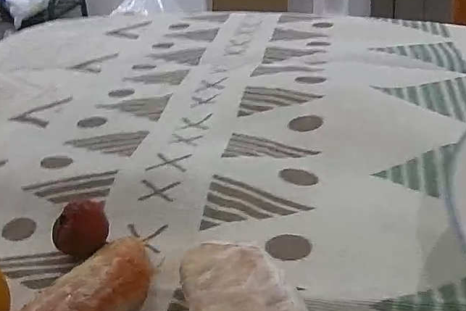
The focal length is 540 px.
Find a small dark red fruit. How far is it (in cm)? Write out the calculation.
Position in the image: (82, 225)
Endpoints: (68, 254), (97, 201)
Size in pixels = √((97 − 68)² + (254 − 201)²) = 60 px
True size ≈ 2.5 cm
Distance = focal length × true size ÷ size in pixels = 540 × 2.5 ÷ 60 = 22.5 cm
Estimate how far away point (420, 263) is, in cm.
20.5
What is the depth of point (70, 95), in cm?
35.4
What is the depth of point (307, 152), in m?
0.270
